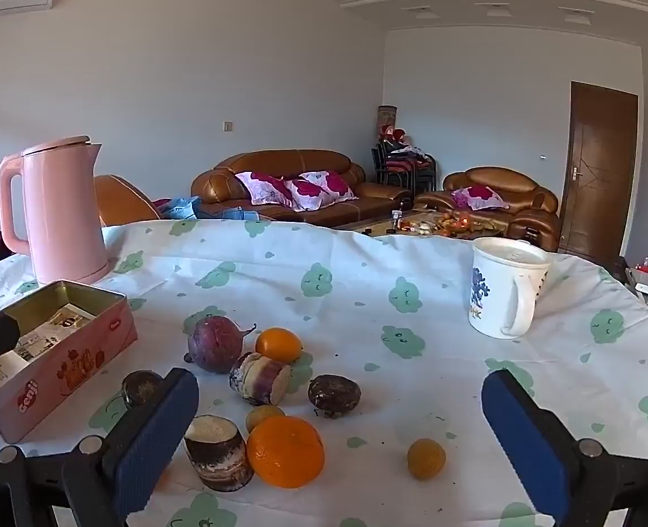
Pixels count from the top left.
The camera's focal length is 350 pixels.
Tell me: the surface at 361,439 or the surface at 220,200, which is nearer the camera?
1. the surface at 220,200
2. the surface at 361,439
2.
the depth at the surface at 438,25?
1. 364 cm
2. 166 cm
1.
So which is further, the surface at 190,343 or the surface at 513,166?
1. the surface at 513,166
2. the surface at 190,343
1.
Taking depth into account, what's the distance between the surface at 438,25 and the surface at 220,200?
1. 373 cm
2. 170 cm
1.
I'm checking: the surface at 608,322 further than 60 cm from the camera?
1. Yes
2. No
2.
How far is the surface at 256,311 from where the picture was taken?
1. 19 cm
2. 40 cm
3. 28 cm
2.
